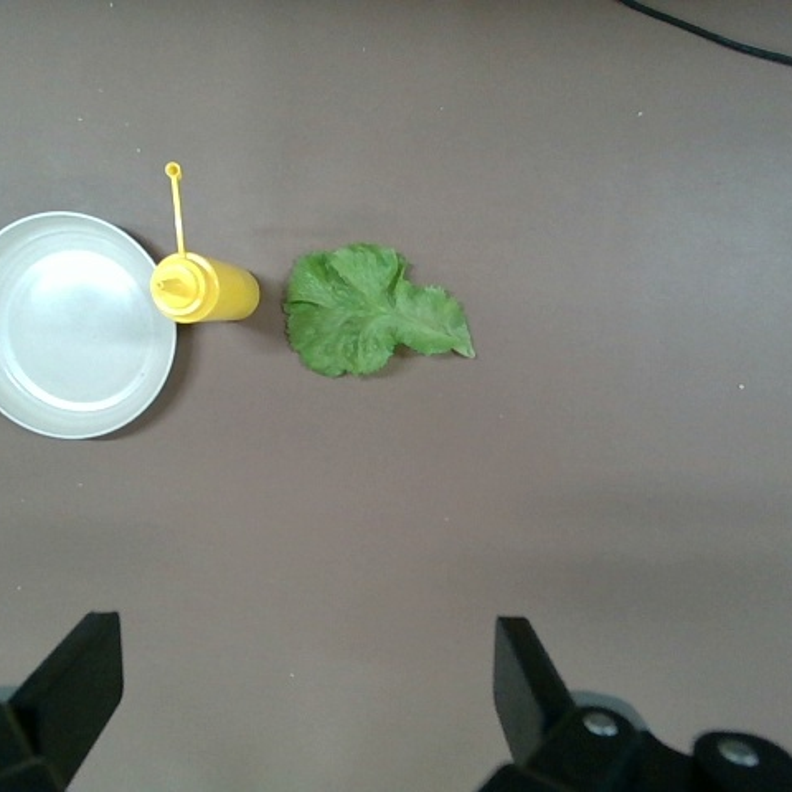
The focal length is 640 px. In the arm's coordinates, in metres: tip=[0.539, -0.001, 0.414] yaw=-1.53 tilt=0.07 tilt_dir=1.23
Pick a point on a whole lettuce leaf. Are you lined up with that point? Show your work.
Whole lettuce leaf: pixel (368, 311)
Going straight down, the gripper lands at: (369, 423)
Offset right in the image: about 0.000 m
Offset up in the image: about 0.099 m
Image right, in the arm's axes = (cos(yaw), sin(yaw)) = (cos(-1.53), sin(-1.53)) = (0.041, -0.999)
Image up, in the arm's axes = (-sin(yaw), cos(yaw)) = (0.999, 0.041)
Move = offset right * image right + offset up * image up = 0.000 * (0.041, -0.999) + 0.099 * (0.999, 0.041) = (0.099, 0.004) m
New position = tip + move = (0.539, -0.001) + (0.099, 0.004) = (0.638, 0.003) m
Distance to move = sqrt(0.099^2 + 0.004^2) = 0.099 m
Lined up (within 0.02 m)? 0.099 >= 0.02, so no
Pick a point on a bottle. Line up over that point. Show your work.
Bottle: pixel (208, 291)
Going straight down, the gripper lands at: (369, 423)
Offset right in the image: about -0.103 m
Offset up in the image: about 0.108 m
Image right, in the arm's axes = (cos(yaw), sin(yaw)) = (cos(-1.53), sin(-1.53)) = (0.041, -0.999)
Image up, in the arm's axes = (-sin(yaw), cos(yaw)) = (0.999, 0.041)
Move = offset right * image right + offset up * image up = -0.103 * (0.041, -0.999) + 0.108 * (0.999, 0.041) = (0.104, 0.107) m
New position = tip + move = (0.539, -0.001) + (0.104, 0.107) = (0.643, 0.106) m
Distance to move = sqrt(0.104^2 + 0.107^2) = 0.149 m
Lined up to begin with (within 0.02 m)? 0.149 >= 0.02, so no
